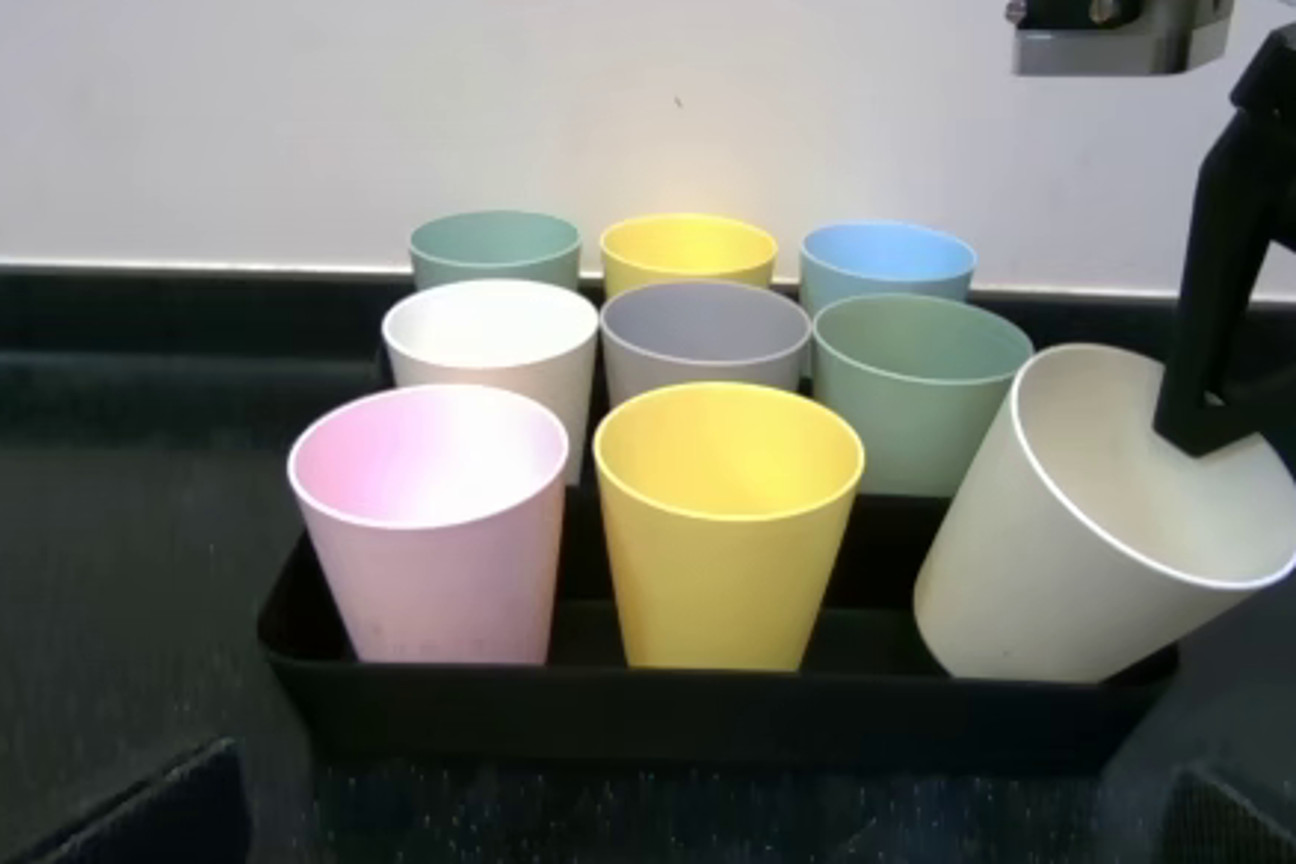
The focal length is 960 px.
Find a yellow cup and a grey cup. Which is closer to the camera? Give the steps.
Yellow cup: pixel (726, 525), depth: about 23.8 cm
Grey cup: pixel (708, 338), depth: about 38.0 cm
Comparison: 23.8 < 38.0
Closer to the camera: yellow cup
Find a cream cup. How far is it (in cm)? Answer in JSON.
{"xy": [1102, 554], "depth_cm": 22.5}
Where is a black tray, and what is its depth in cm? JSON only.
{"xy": [702, 711], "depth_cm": 26.6}
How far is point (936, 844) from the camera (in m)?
0.266
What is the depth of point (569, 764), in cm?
28.6
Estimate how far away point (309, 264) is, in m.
0.479
